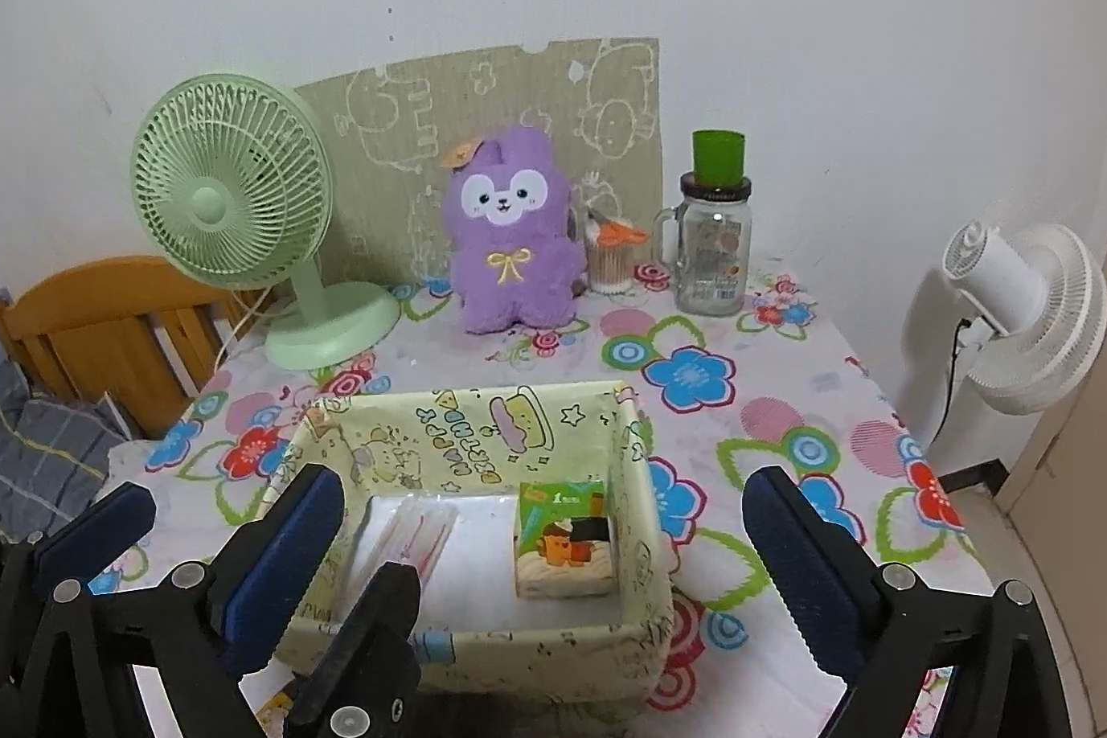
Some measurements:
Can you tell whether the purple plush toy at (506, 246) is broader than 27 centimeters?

no

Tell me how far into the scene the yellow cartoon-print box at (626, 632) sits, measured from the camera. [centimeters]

15.4 centimeters

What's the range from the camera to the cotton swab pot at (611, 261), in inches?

21.1 inches

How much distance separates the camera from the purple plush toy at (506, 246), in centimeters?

48.4 centimeters

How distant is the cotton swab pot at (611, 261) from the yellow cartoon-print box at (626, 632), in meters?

0.427 meters

